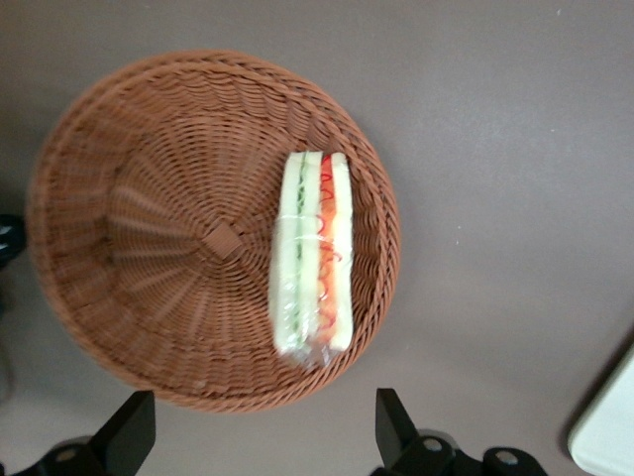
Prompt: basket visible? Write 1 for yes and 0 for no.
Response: 1

